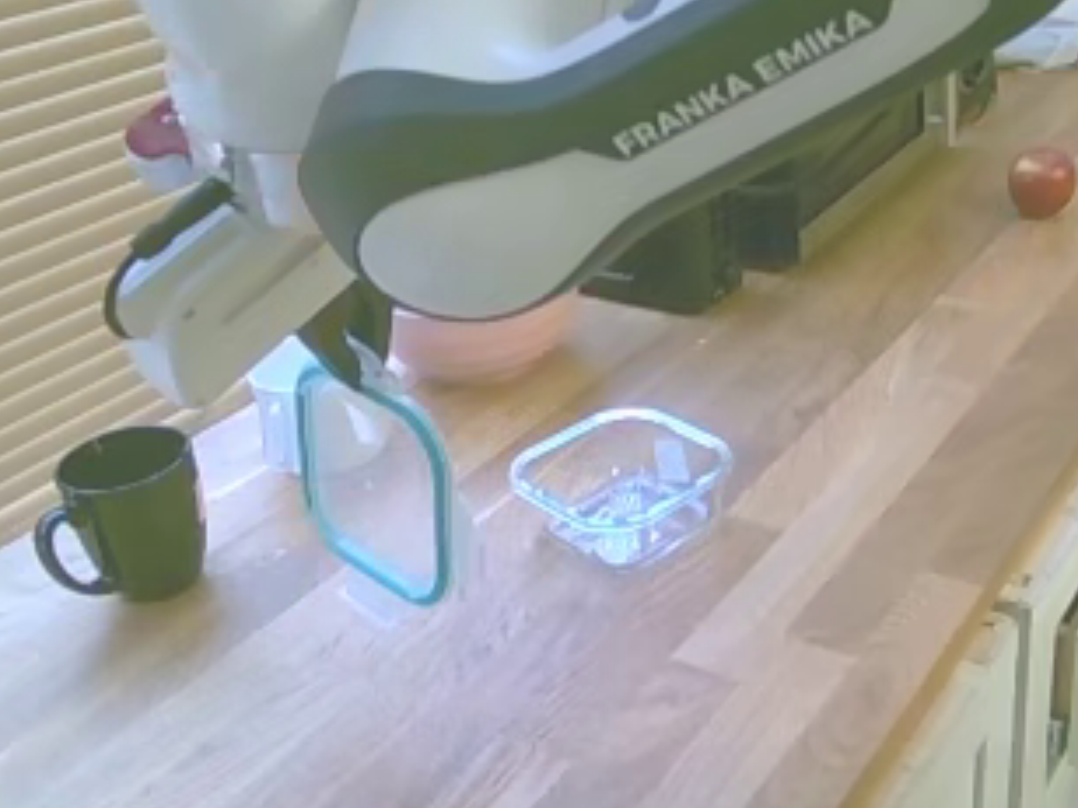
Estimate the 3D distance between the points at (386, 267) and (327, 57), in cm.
10.3
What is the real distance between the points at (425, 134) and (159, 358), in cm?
22.6
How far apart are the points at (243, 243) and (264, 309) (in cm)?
4.4
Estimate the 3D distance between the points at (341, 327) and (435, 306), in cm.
23.4
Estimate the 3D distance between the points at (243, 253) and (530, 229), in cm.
19.0
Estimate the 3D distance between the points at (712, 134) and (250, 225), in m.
0.243
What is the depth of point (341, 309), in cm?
65.9
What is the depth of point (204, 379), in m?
0.585
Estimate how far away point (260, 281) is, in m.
0.583
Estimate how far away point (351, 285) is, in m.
0.662
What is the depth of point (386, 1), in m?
0.450
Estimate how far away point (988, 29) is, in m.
0.384
